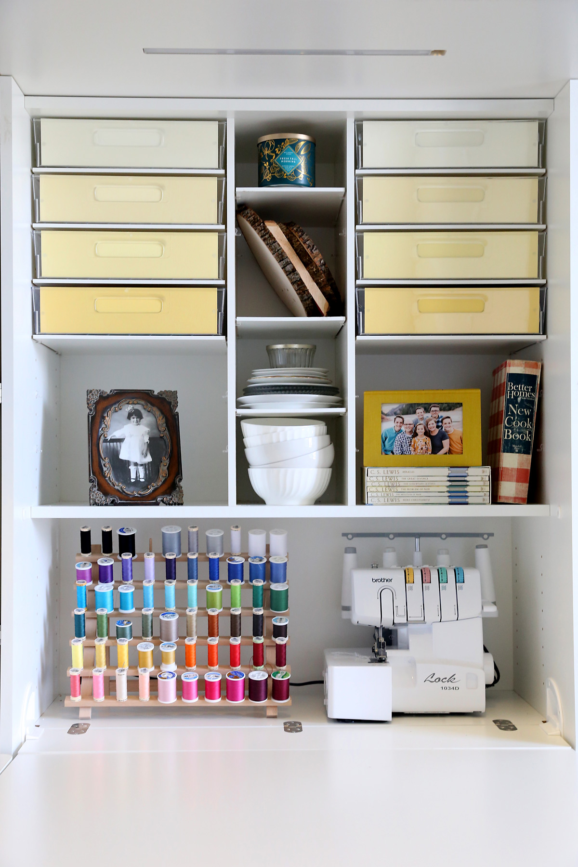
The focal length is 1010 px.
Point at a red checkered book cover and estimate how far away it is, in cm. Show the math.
Location: (512, 429)
Edge pixels: (507, 502), (517, 360)
Span in the image = sqrt((517 - 507)^2 + (502 - 360)^2) = 142 px
Physical span: about 25.0 cm
Distance = focal length * physical span / span in the image = 1010 * 25.0 / 142 = 177.8 cm
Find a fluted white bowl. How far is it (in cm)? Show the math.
Location: (289, 485)
Edge pixels: (251, 484), (327, 485)
Span in the image = sqrt((327 - 251)^2 + (485 - 484)^2) = 76 px
Physical span: about 13.0 cm
Distance = focal length * physical span / span in the image = 1010 * 13.0 / 76 = 172.8 cm
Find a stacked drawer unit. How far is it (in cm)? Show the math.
Location: (129, 227)
Edge pixels: (125, 121), (131, 333)
Span in the image = sqrt((131 - 125)^2 + (333 - 121)^2) = 212 px
Physical span: about 36.1 cm
Distance = focal length * physical span / span in the image = 1010 * 36.1 / 212 = 172.0 cm
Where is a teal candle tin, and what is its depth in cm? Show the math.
Location: (287, 160)
Edge pixels: (259, 154), (314, 164)
Span in the image = sqrt((314 - 259)^2 + (164 - 154)^2) = 56 px
Physical span: about 9.8 cm
Distance = focal length * physical span / span in the image = 1010 * 9.8 / 56 = 176.8 cm
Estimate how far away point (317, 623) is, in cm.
192.6
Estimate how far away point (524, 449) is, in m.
1.761
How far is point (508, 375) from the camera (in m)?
1.757
